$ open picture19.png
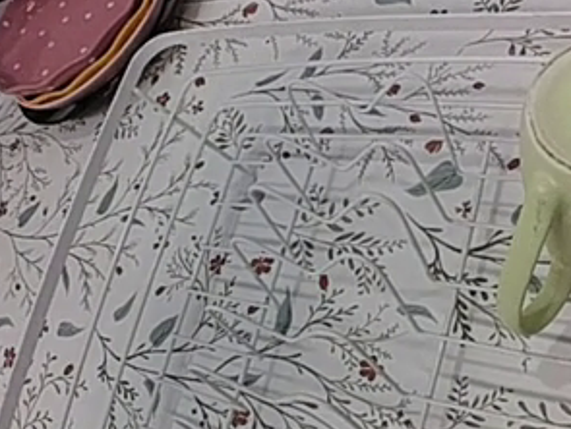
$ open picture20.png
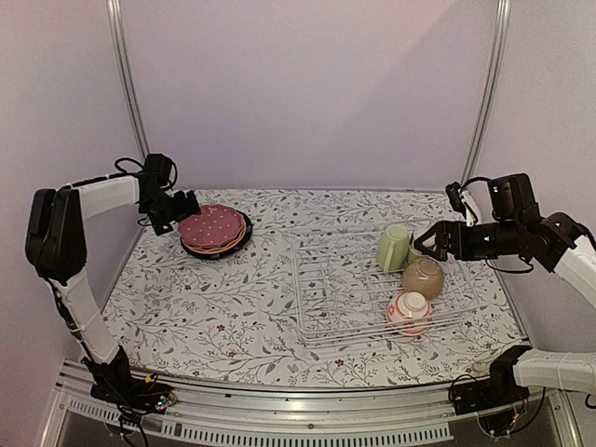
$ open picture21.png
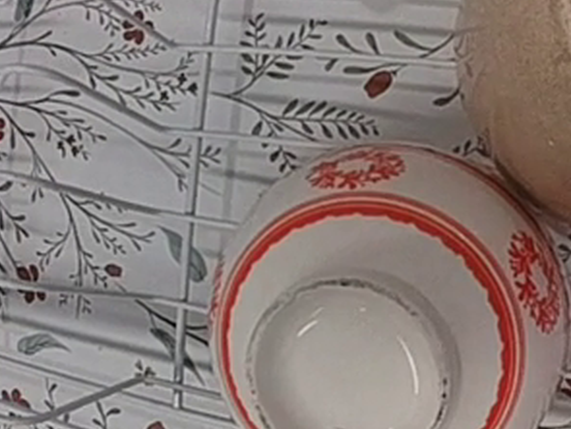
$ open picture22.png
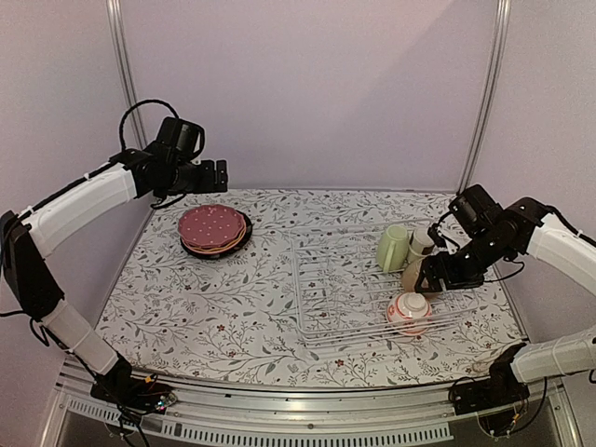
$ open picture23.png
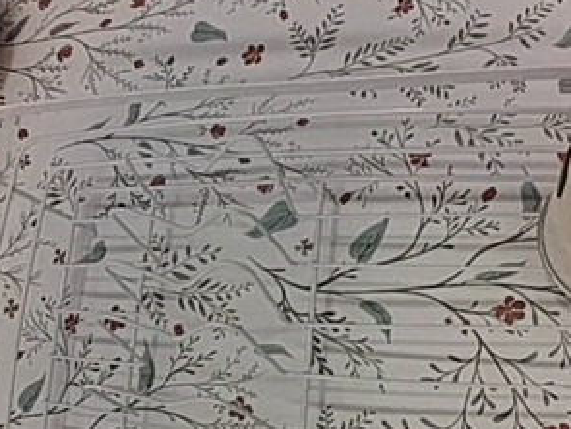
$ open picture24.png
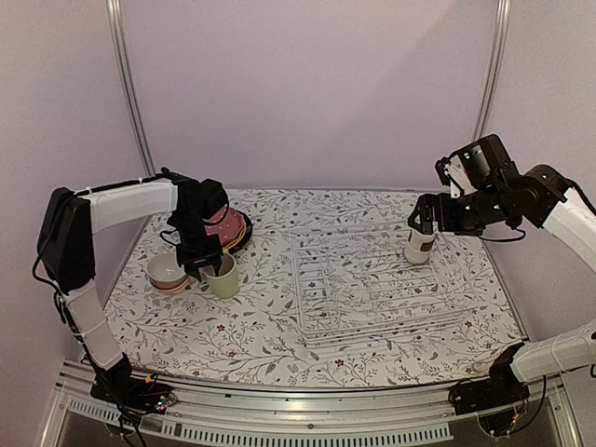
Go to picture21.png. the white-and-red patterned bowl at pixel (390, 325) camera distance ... 14.3 cm
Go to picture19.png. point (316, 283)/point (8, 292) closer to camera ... point (316, 283)
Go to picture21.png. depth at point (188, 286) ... 25.6 cm
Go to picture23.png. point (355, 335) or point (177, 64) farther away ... point (177, 64)
